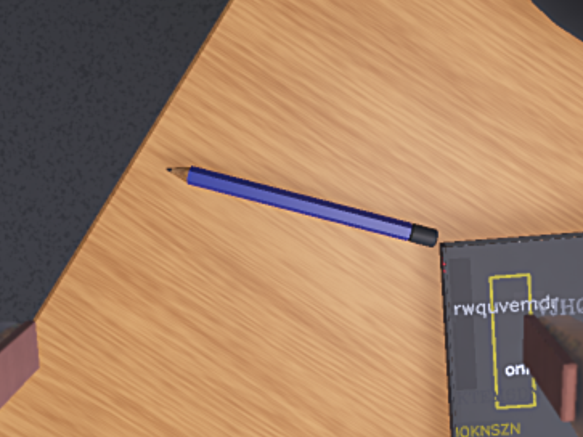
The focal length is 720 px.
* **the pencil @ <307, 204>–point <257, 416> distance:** 104 mm.
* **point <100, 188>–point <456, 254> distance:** 889 mm.
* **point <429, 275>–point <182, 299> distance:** 114 mm.
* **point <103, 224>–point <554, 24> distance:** 218 mm.
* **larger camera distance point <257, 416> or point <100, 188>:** Point <100, 188>.
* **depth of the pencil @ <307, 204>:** 314 mm.
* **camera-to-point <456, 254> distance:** 310 mm.
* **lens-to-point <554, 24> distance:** 304 mm.
